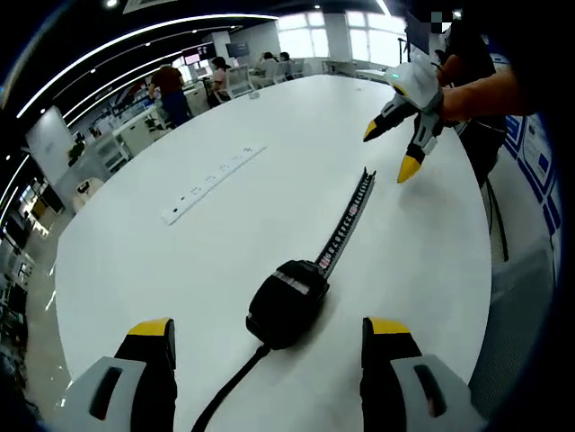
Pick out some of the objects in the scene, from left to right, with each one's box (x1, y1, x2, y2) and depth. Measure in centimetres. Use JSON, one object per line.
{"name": "white power strip", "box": [162, 147, 266, 225], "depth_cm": 31.0}
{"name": "black tape measure", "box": [192, 168, 376, 432], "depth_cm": 11.2}

